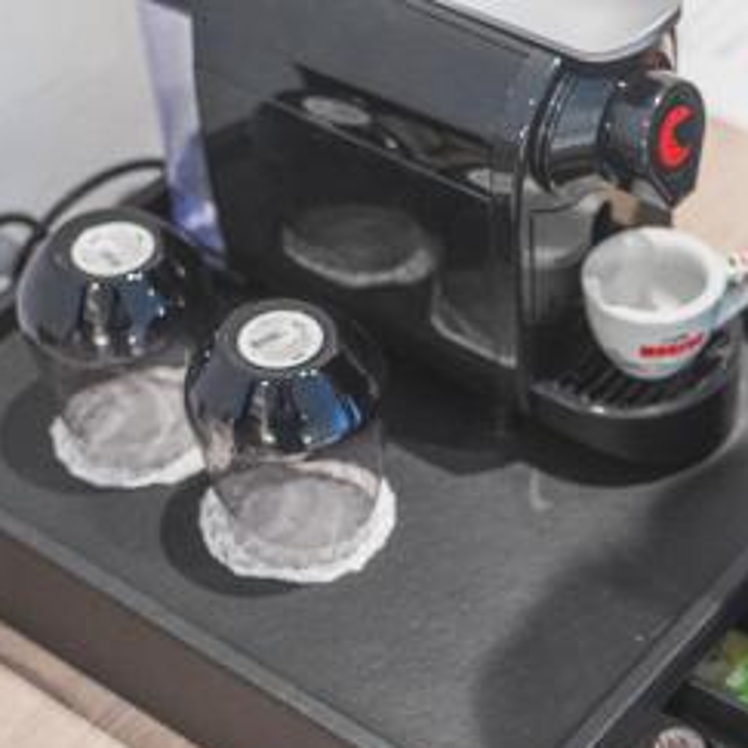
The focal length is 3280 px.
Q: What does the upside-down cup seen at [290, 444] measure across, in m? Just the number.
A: 0.07
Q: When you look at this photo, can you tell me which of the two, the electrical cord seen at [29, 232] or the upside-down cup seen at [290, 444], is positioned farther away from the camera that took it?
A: electrical cord
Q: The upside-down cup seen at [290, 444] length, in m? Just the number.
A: 0.12
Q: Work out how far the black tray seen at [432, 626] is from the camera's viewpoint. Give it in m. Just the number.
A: 1.39
